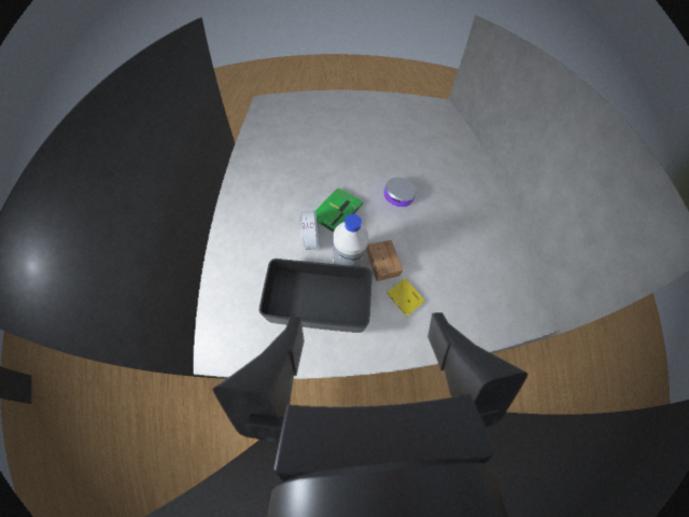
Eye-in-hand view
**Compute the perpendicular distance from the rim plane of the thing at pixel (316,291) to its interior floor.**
5.2 cm

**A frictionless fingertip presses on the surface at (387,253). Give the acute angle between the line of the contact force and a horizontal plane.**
90 deg

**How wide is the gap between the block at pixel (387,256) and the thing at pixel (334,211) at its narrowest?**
8.1 cm

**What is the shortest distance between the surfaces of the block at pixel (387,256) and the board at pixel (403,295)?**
1.1 cm

